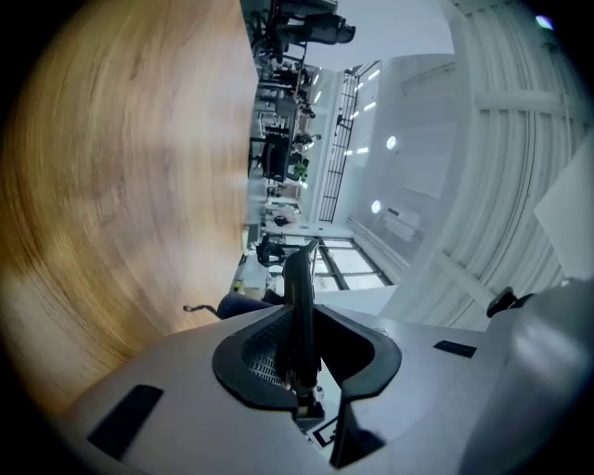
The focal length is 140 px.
(1) what is distance of the spot at pixel (329, 212) to the camera
Round it. Answer in a sentence.
Solution: From the lens, the spot at pixel (329, 212) is about 700 cm away.
(2) the depth at the spot at pixel (423, 176)? Round it. Answer in a sentence.
Solution: In camera coordinates, the spot at pixel (423, 176) has a depth of 366 cm.
(3) How far does the spot at pixel (267, 133) lie from the point of view of this shot? Round it. Answer in a sentence.
Solution: From the viewpoint of this photo, the spot at pixel (267, 133) is 334 cm away.
